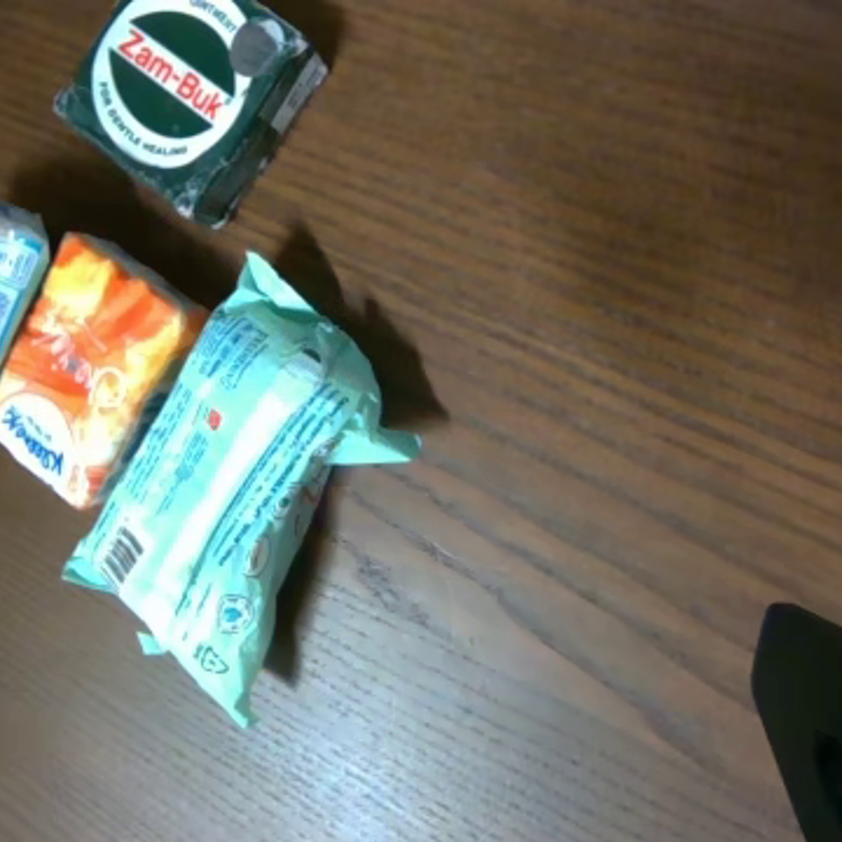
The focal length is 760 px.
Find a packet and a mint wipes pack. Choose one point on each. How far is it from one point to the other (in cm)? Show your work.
Packet: at (108, 330), depth ≈ 22.9 cm
Mint wipes pack: at (270, 412), depth ≈ 21.0 cm
Gap across the image ≈ 5.6 cm
Depth gap = 22.9 − 21.0 = 1.9 cm
Straight-line distance = √(gap across the image² + depth gap²) = √(5.6² + 1.9²) = 5.9 cm
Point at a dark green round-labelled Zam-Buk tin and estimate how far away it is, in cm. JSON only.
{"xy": [197, 78], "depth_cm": 22.7}
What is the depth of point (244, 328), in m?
0.221
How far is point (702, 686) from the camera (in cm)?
20.5
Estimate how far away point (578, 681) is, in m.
0.216
